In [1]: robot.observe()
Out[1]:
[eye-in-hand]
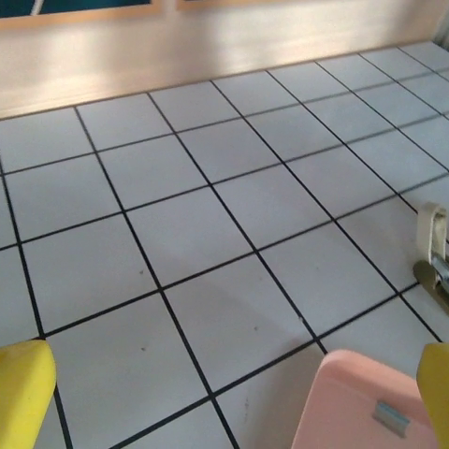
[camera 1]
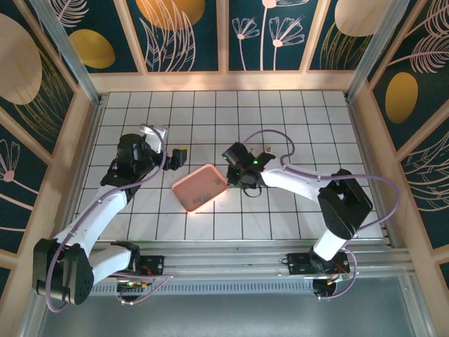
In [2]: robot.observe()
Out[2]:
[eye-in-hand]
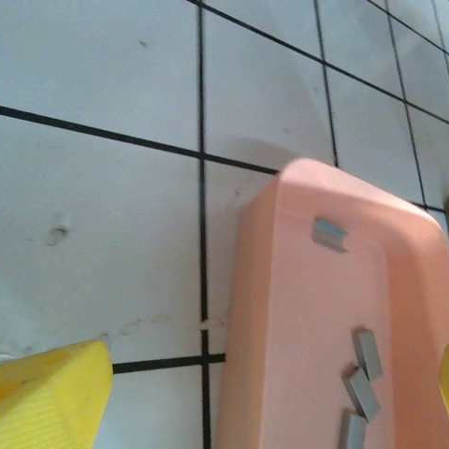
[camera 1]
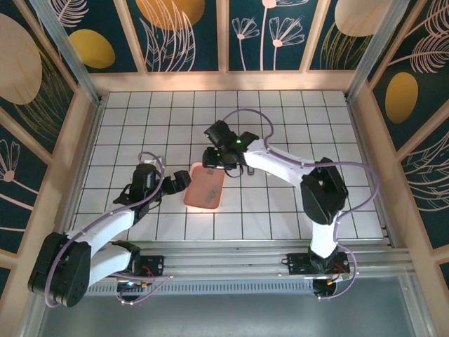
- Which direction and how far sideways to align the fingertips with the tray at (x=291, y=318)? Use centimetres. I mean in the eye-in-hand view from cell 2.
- About 0.9 centimeters to the right.
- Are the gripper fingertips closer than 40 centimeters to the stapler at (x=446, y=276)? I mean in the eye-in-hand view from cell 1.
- yes
